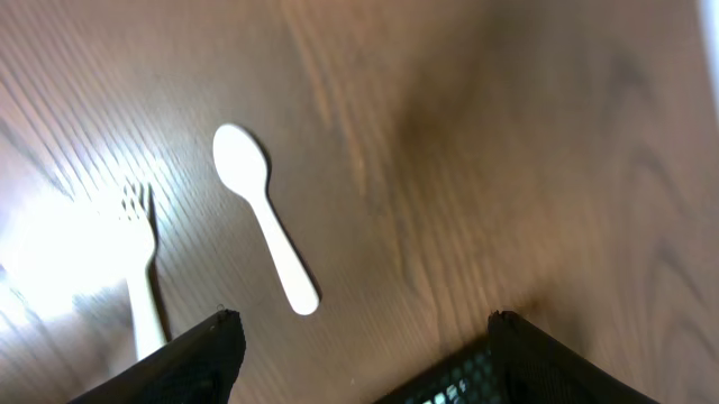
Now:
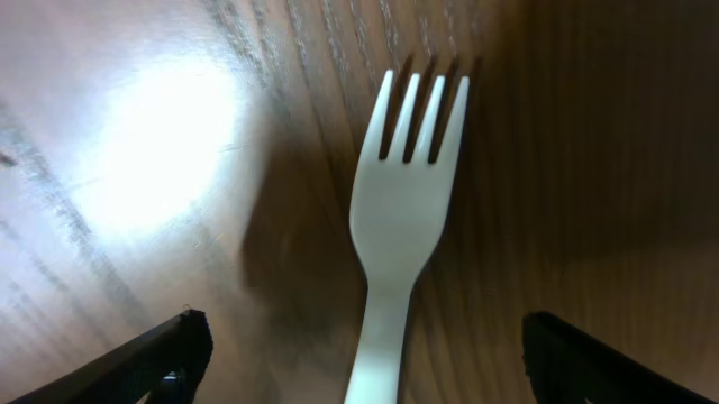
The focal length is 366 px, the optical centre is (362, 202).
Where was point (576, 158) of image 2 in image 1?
[203, 213]
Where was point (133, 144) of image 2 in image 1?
[26, 234]
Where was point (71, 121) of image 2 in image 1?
[0, 229]
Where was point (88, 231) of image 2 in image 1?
[6, 273]
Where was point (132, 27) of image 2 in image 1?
[24, 194]
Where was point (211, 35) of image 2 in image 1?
[54, 193]
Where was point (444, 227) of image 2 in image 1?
[161, 248]
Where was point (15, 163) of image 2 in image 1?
out of view
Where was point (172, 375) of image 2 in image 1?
on the gripper
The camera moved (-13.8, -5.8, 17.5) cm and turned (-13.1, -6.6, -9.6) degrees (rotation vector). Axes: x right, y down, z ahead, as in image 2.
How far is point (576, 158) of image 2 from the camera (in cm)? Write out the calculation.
Same point in image 1: (203, 213)
Lens distortion: small
Corrected for the turn = (203, 213) rotated by (13.1, 6.6, 9.6) degrees = (255, 107)
Disparity in x = 255 − 576 = -321 px
Pixels from centre = 255 − 362 = -107 px
Depth = (focal length × move right − pixels from centre × move ahead) / disparity = (366 × (-13.8) − (-107) × 17.5) / (-321) = (-5050.8 − (-1872.5)) / (-321) = -3178.3 / (-321) = 9.9 cm
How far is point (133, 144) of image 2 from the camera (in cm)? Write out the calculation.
Same point in image 1: (26, 234)
Lens distortion: small
Corrected for the turn = (26, 234) rotated by (13.1, 6.6, 9.6) degrees = (96, 102)
Disparity in y = 102 − 144 = -42 px
Pixels from centre = 102 − 202 = -100 px
Depth = (focal length × move down − pixels from centre × move ahead) / disparity = (366 × (-5.8) − (-100) × 17.5) / (-42) = (-2122.8 − (-1750)) / (-42) = -372.8 / (-42) = 8.9 cm
